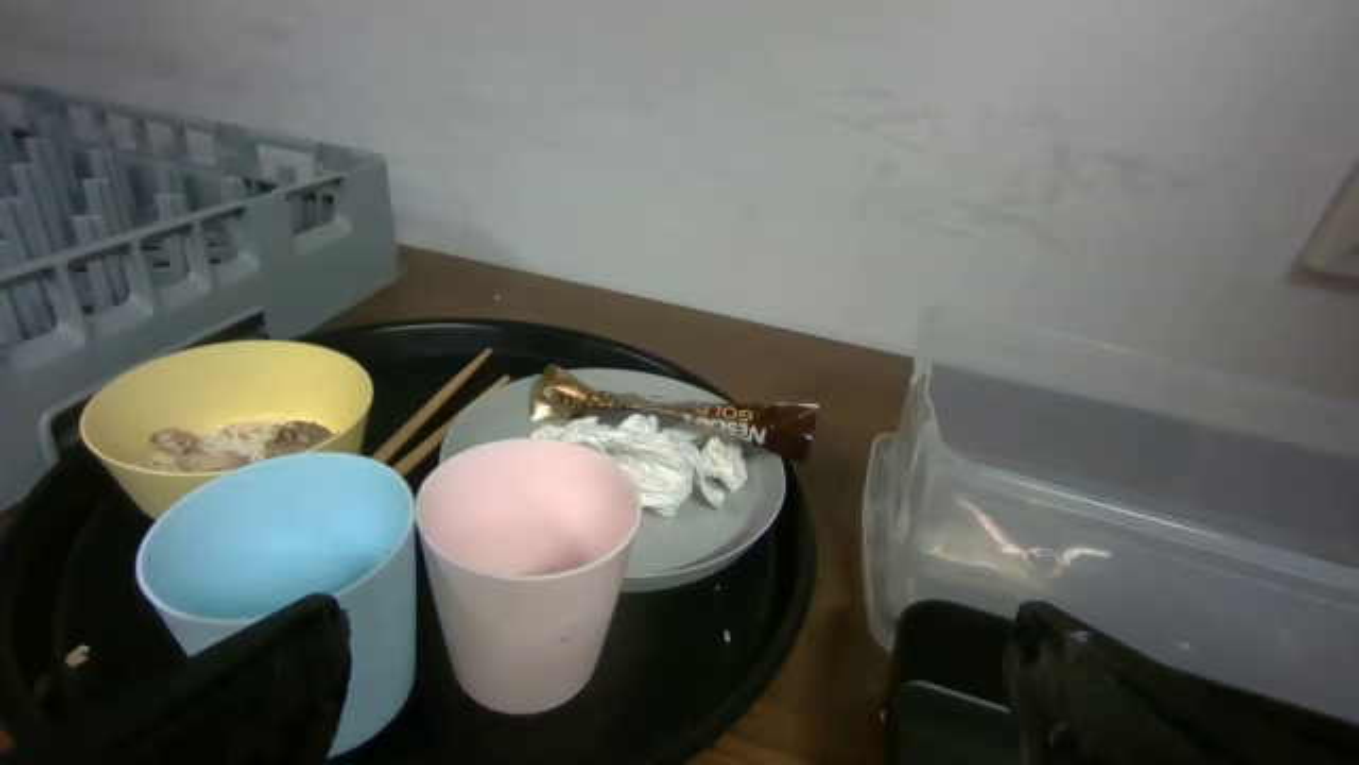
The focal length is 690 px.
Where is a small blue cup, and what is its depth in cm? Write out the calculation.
Location: (294, 530)
Edges: (192, 492), (412, 648)
Size in pixels = √((412 - 192)² + (648 - 492)²) = 270 px
Physical size ≈ 8.7 cm
Distance from the camera = focal length × physical size / size in pixels = 690 × 8.7 / 270 = 22.2 cm
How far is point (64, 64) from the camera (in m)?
0.68
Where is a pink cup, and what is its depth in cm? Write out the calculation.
Location: (525, 506)
Edges: (528, 440), (528, 712)
Size in pixels = 712 - 440 = 272 px
Physical size ≈ 10.0 cm
Distance from the camera = focal length × physical size / size in pixels = 690 × 10.0 / 272 = 25.4 cm
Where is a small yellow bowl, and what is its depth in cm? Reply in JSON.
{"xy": [224, 383], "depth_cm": 36.5}
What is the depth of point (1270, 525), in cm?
42.6
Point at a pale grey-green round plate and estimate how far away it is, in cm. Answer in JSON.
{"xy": [686, 545], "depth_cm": 35.5}
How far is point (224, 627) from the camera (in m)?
0.18
